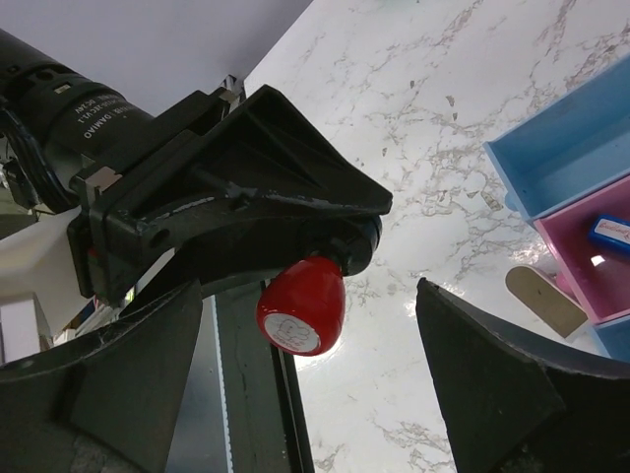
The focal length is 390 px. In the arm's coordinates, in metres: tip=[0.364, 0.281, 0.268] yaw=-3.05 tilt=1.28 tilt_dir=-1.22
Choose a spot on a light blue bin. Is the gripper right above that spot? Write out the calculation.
Light blue bin: at (562, 158)
Going straight down, the gripper lands at: (308, 291)
Offset right in the picture ≈ 0.069 m
Offset up in the picture ≈ 0.136 m
Picture right, in the arm's axes = (cos(yaw), sin(yaw)) = (cos(-3.05), sin(-3.05)) = (-0.996, -0.091)
Picture up, in the arm's axes = (-sin(yaw), cos(yaw)) = (0.091, -0.996)
Move = offset right × picture right + offset up × picture up = 0.069 × (-0.996, -0.091) + 0.136 × (0.091, -0.996) = (-0.056, -0.142) m
Goal = tip + move = (0.364, 0.281) + (-0.056, -0.142) = (0.308, 0.139) m
Distance to move = √((-0.056)² + (-0.142)²) = 0.153 m
Lined up (within 0.02 m)? 0.153 ≥ 0.02, so no
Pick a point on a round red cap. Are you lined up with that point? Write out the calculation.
Round red cap: at (303, 304)
Going straight down, the gripper lands at: (308, 291)
Offset right in the picture ≈ 0.001 m
Offset up in the picture ≈ -0.005 m
Picture right, in the arm's axes = (cos(yaw), sin(yaw)) = (cos(-3.05), sin(-3.05)) = (-0.996, -0.091)
Picture up, in the arm's axes = (-sin(yaw), cos(yaw)) = (0.091, -0.996)
Move = offset right × picture right + offset up × picture up = 0.001 × (-0.996, -0.091) + (-0.005) × (0.091, -0.996) = (-0.001, 0.005) m
Goal = tip + move = (0.364, 0.281) + (-0.001, 0.005) = (0.363, 0.286) m
Distance to move = √((-0.001)² + 0.005²) = 0.005 m
Lined up (within 0.02 m)? 0.005 < 0.02, so yes
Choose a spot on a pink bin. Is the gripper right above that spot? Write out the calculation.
Pink bin: at (581, 258)
Going straight down, the gripper lands at: (308, 291)
Offset right in the picture ≈ 0.066 m
Offset up in the picture ≈ 0.045 m
Picture right, in the arm's axes = (cos(yaw), sin(yaw)) = (cos(-3.05), sin(-3.05)) = (-0.996, -0.091)
Picture up, in the arm's axes = (-sin(yaw), cos(yaw)) = (0.091, -0.996)
Move = offset right × picture right + offset up × picture up = 0.066 × (-0.996, -0.091) + 0.045 × (0.091, -0.996) = (-0.062, -0.051) m
Goal = tip + move = (0.364, 0.281) + (-0.062, -0.051) = (0.302, 0.230) m
Distance to move = √((-0.062)² + (-0.051)²) = 0.080 m
Lined up (within 0.02 m)? 0.080 ≥ 0.02, so no
